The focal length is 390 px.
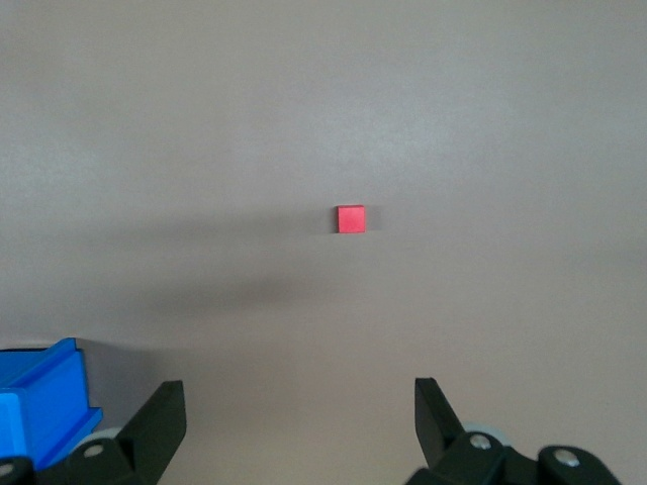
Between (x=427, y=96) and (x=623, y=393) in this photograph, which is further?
(x=623, y=393)

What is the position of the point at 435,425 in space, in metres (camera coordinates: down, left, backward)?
(0.056, -0.033, -0.119)

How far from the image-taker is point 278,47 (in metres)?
0.513

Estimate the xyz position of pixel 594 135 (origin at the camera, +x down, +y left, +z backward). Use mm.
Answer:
(-150, -373, -537)

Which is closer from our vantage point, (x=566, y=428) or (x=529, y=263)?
(x=529, y=263)

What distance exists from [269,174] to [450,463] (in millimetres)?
484

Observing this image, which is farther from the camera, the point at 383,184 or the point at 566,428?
the point at 566,428

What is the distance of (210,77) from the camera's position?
0.519 metres

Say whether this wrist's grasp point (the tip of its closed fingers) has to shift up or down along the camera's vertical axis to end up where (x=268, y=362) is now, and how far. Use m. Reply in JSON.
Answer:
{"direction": "down", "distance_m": 0.119}

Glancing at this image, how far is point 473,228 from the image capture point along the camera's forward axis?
1.834 ft

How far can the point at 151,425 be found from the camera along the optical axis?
12.0cm

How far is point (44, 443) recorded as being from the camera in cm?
49.1

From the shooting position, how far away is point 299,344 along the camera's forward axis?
587mm

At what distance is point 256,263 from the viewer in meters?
0.565

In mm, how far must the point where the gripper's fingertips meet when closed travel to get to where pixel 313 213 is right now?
403

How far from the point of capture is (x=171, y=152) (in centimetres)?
53.5

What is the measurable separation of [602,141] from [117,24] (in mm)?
673

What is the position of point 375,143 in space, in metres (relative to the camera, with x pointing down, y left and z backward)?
(-0.137, -0.068, -0.537)

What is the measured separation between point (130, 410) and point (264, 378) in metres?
0.217

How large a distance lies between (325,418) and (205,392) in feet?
0.621

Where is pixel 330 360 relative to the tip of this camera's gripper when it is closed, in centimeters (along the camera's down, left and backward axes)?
(11.6, -1.7, -42.9)

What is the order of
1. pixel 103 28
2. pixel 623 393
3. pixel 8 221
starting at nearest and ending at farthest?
pixel 103 28 → pixel 8 221 → pixel 623 393

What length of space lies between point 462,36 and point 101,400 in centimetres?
74.4

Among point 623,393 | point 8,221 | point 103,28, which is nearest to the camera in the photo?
point 103,28

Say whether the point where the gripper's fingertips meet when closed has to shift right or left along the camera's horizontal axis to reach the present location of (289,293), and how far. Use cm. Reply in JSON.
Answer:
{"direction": "left", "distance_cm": 4.2}

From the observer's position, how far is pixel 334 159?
0.540m

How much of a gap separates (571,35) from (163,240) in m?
0.623
